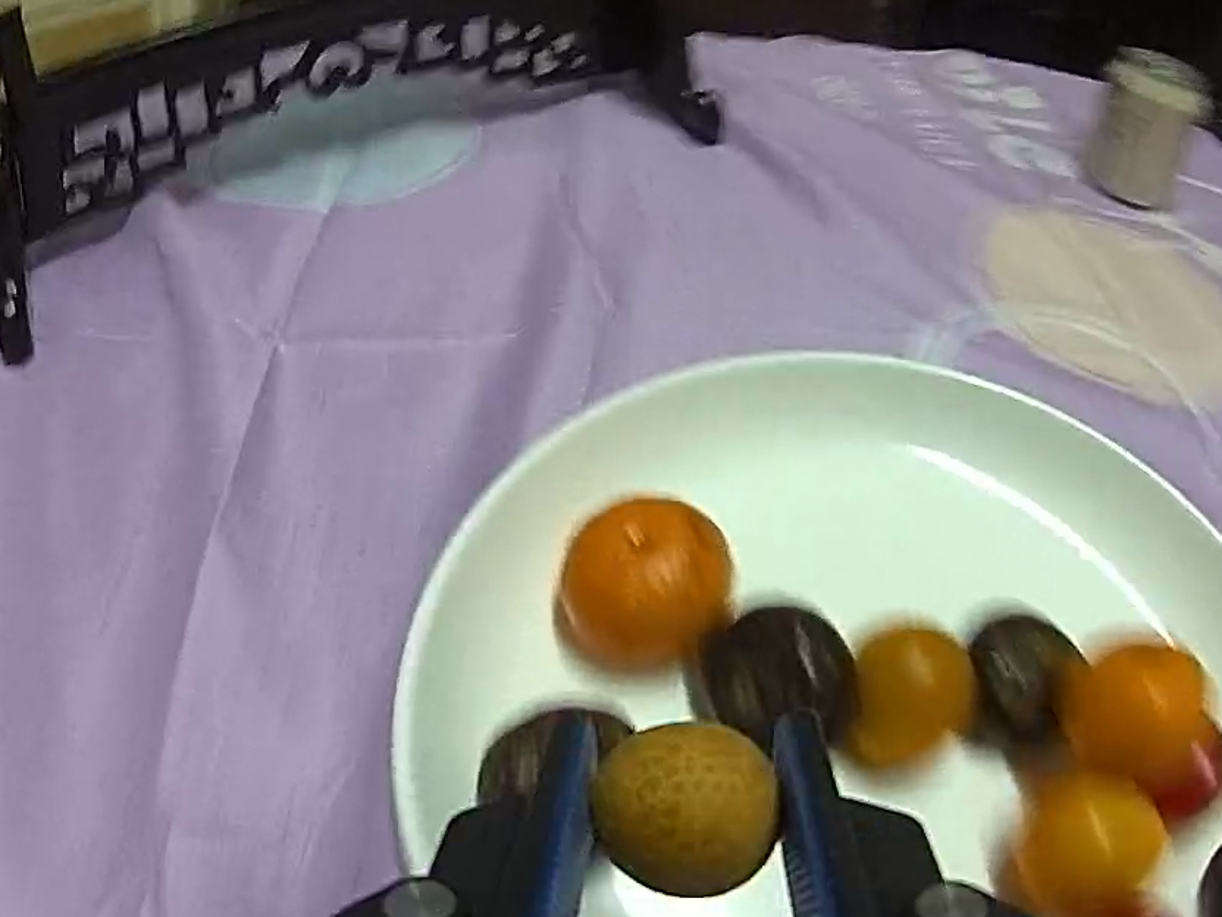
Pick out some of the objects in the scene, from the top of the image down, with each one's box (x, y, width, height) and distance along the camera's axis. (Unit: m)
- white cylindrical container: [1082, 48, 128, 161]; 0.464 m
- orange fruit: [557, 497, 176, 173]; 0.222 m
- orange fruit: [846, 623, 132, 146]; 0.212 m
- orange fruit: [1058, 641, 152, 147]; 0.194 m

